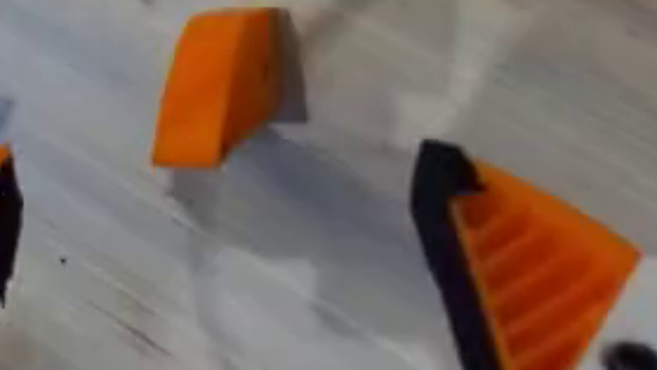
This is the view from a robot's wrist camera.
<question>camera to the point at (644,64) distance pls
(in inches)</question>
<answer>11.8 in</answer>
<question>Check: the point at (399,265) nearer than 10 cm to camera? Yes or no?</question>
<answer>no</answer>
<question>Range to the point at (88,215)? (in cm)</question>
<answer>34.3 cm</answer>
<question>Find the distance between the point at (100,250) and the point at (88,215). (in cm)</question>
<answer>1.5 cm</answer>
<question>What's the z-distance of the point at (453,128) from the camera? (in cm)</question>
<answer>31.4 cm</answer>
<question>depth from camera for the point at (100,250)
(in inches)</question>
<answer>13.6 in</answer>
